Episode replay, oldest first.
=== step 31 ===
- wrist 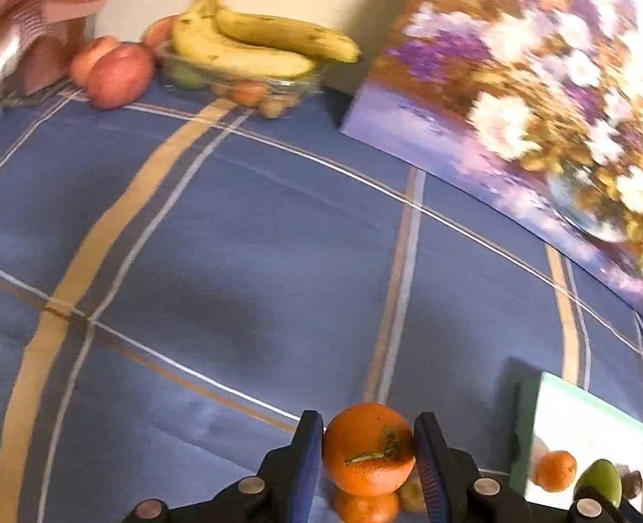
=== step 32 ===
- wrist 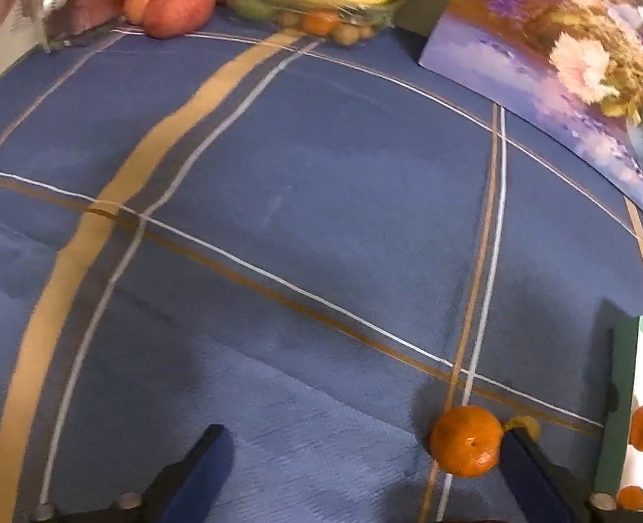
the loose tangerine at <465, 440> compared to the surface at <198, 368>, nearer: loose tangerine at <465, 440>
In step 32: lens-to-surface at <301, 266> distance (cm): 18.0
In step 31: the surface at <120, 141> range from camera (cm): 27.7
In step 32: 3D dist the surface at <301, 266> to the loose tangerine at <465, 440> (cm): 11.6
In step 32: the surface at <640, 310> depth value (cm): 21.0
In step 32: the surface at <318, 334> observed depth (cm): 16.4
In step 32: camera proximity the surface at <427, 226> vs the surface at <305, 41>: surface at <427, 226>
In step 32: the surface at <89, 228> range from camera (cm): 17.2
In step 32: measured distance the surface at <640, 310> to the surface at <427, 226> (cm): 22.6
